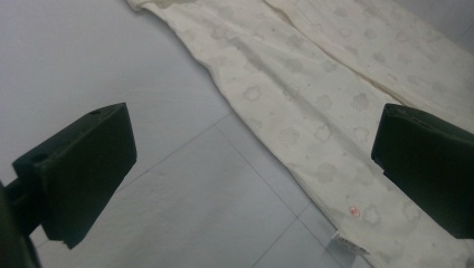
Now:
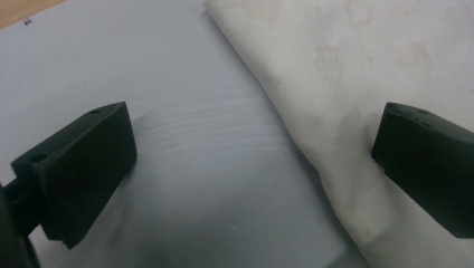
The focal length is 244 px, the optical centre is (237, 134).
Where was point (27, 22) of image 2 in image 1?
out of view
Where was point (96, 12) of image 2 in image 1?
out of view
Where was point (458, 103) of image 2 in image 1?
out of view
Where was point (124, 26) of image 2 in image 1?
out of view
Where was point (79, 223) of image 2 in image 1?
on the gripper
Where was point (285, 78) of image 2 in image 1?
out of view
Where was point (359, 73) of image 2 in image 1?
out of view
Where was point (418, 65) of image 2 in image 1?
out of view
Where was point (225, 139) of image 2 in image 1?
out of view
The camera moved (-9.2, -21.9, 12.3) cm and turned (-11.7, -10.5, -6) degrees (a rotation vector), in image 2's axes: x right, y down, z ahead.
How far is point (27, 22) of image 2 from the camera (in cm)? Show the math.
In image 1: out of view, so can't triangulate
Depth by eye ≈ 10.3 cm
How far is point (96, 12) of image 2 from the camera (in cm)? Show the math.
In image 1: out of view, so can't triangulate
Depth by eye ≈ 10.5 cm
